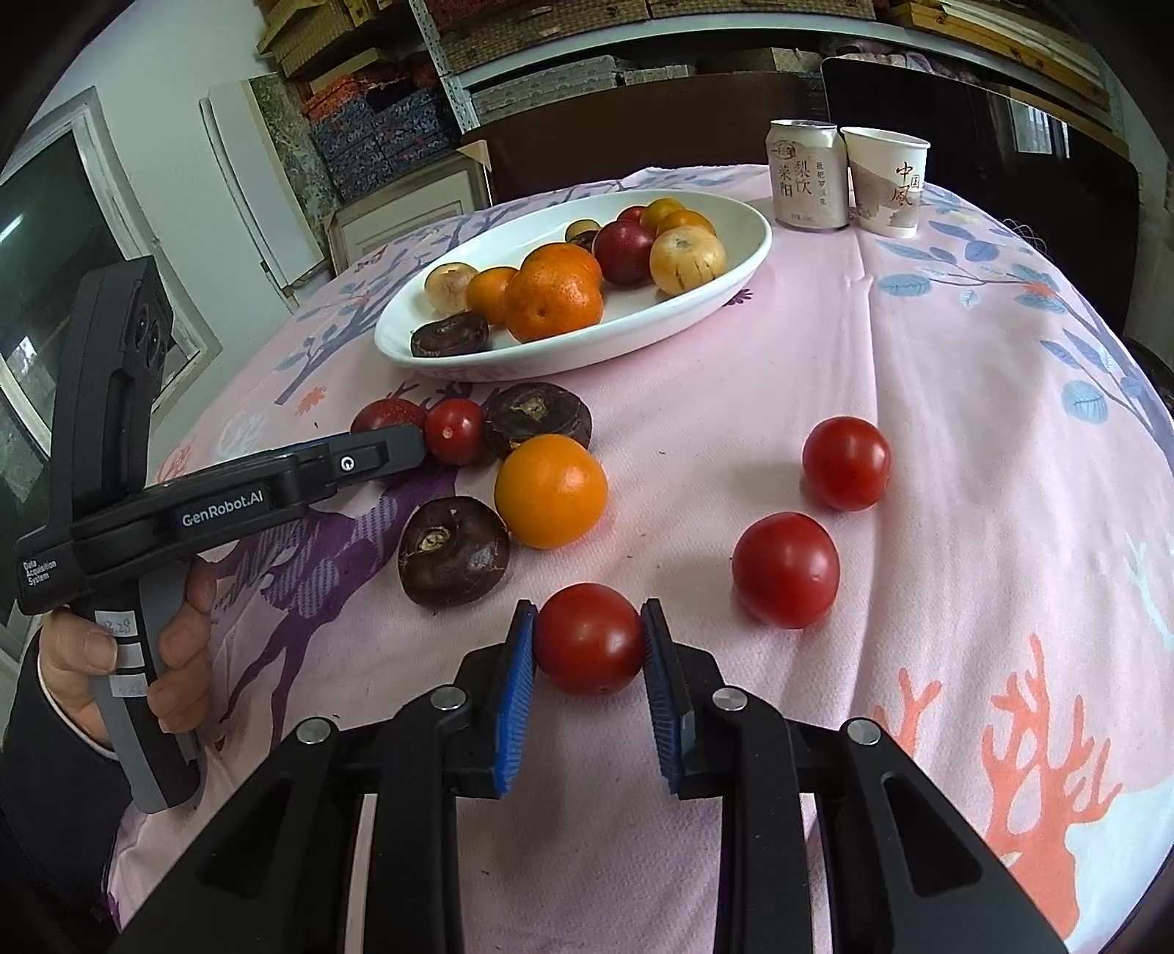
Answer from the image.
Input: Which side of the red tomato located at (784, 561) would I tap, right or left as seen in the image, to move it closer to the orange located at (552, 488)?
Output: right
Input: To push the red tomato located at (784, 561) toward the orange located at (552, 488), should I put my hand on the right or left side of the red tomato located at (784, 561), as seen from the camera?
Output: right
Input: Right or left: which direction should I push the paper cup located at (899, 197) to widen its gap from the photo's centre line?
Output: right
